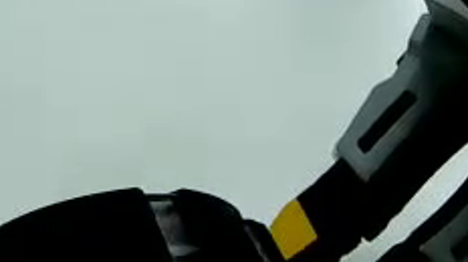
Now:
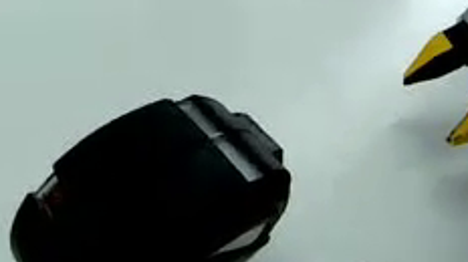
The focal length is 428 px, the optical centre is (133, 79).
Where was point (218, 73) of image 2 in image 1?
[298, 159]
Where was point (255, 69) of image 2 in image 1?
hidden
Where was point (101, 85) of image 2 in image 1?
[159, 155]
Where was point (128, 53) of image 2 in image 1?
[200, 124]
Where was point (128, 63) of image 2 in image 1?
[196, 135]
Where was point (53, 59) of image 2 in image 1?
[115, 119]
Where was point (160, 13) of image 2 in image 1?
[249, 84]
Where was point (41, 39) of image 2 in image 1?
[109, 96]
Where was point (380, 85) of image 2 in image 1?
out of view
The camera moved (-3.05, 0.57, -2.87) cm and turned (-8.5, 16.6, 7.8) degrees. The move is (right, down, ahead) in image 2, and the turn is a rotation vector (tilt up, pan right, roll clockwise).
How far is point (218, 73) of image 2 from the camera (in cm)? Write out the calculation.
Same point in image 1: (298, 159)
Lens distortion: too large to triangulate
Depth ≈ 29.3 cm
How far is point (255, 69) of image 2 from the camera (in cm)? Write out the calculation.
Same point in image 1: hidden, so can't triangulate
Depth ≈ 30.7 cm
